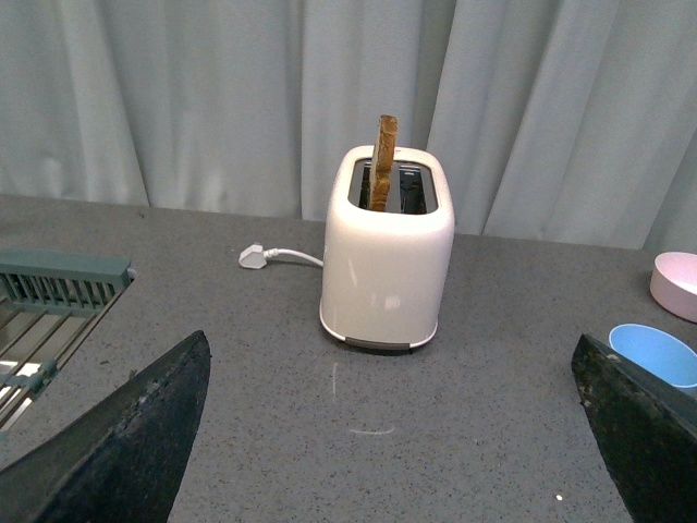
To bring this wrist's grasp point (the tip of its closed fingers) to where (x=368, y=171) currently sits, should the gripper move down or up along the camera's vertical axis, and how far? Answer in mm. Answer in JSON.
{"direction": "up", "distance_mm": 136}

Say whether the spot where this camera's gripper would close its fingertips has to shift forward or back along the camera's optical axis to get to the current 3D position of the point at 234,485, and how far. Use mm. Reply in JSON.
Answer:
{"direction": "forward", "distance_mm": 252}

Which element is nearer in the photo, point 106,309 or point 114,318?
point 114,318

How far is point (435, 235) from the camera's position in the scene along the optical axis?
40.9cm

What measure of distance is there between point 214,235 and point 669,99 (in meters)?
0.68

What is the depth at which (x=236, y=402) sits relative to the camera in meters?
0.42

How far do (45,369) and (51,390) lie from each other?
47 mm

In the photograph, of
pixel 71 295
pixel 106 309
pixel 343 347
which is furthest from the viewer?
pixel 71 295

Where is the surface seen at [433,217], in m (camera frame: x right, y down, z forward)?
(0.082, -0.048, 0.414)

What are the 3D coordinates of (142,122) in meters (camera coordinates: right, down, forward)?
(-0.328, -0.232, 0.689)

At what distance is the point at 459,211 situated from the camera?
0.71 m

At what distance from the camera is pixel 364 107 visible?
626 millimetres

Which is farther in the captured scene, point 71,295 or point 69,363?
point 71,295

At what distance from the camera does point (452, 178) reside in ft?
2.22

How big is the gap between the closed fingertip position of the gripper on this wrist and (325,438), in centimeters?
32.3

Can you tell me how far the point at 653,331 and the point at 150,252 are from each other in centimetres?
63.5

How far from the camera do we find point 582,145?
0.64 metres

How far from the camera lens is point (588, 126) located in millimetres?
623

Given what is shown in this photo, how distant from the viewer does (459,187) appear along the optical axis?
69.0cm

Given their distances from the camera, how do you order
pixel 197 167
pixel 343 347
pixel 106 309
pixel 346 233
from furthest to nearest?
pixel 197 167, pixel 106 309, pixel 343 347, pixel 346 233

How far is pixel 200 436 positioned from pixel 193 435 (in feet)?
1.10

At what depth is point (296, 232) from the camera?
70.0 cm

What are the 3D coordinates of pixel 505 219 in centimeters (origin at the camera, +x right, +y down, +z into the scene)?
(25.7, -7.9, 70.7)

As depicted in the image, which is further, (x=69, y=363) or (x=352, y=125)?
(x=352, y=125)

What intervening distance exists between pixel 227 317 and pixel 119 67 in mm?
423

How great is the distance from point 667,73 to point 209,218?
0.70m

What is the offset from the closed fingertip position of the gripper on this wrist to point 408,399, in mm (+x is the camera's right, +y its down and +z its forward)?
(53, 111, 336)
